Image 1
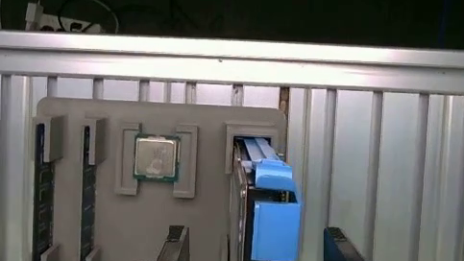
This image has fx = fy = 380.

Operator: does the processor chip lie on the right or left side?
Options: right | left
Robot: left
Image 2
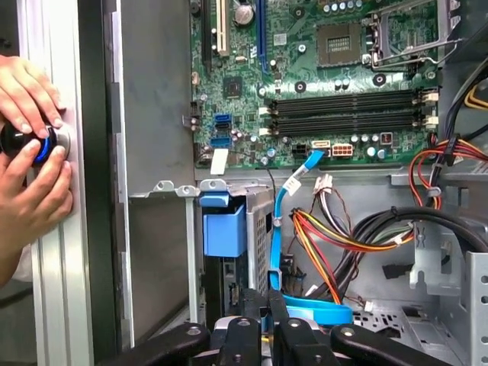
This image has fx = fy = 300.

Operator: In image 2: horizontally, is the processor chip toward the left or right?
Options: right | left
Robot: right
